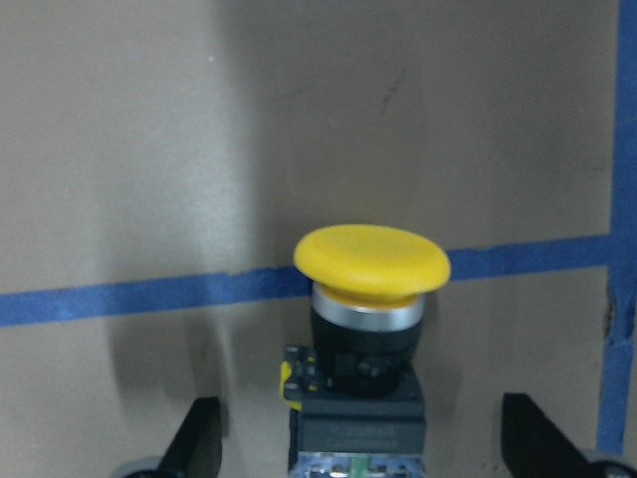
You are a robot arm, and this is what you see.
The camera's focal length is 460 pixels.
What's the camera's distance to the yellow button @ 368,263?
approximately 4.3 in
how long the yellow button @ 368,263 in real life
approximately 1.5 in
